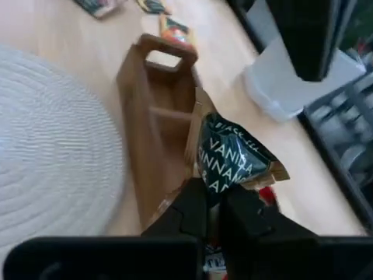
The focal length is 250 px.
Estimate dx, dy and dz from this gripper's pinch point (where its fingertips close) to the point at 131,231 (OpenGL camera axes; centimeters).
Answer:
(-5.5, -5.6, -9.5)

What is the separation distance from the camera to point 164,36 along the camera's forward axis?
14.89 inches

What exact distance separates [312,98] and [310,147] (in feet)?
0.35

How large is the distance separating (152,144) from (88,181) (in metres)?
0.06

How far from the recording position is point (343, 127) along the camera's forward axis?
91.12 inches

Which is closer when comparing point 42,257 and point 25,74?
point 42,257

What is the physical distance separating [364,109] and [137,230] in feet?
8.27

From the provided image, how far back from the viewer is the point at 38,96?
210 mm

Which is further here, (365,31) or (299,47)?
(365,31)

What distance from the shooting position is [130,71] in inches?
9.89

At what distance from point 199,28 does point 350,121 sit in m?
2.31

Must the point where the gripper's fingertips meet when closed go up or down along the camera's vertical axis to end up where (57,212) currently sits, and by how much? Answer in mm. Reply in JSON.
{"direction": "down", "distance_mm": 32}

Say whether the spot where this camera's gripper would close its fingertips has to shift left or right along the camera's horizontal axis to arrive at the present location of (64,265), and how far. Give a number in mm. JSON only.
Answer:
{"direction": "left", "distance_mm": 28}

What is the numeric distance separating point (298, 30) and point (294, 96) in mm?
278

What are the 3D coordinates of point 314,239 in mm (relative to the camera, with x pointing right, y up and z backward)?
(19, -15, -37)

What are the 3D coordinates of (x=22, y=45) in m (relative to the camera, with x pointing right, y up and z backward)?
(-0.155, 0.089, -0.234)

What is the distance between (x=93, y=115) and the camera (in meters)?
0.23

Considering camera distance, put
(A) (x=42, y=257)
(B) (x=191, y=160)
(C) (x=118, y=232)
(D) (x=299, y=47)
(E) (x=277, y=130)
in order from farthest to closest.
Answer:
1. (E) (x=277, y=130)
2. (C) (x=118, y=232)
3. (D) (x=299, y=47)
4. (B) (x=191, y=160)
5. (A) (x=42, y=257)

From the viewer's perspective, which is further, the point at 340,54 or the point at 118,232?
the point at 340,54

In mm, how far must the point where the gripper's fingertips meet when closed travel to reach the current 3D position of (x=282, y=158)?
320

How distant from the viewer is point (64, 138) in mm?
206

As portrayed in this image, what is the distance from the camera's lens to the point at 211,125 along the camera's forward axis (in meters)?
0.10

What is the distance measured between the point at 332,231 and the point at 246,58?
13.85 inches

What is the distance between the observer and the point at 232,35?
1.787 ft

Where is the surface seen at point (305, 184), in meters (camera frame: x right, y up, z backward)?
(0.186, -0.070, -0.393)

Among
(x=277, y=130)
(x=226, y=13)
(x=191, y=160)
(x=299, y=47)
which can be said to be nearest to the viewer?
(x=191, y=160)

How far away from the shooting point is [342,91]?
233.3 centimetres
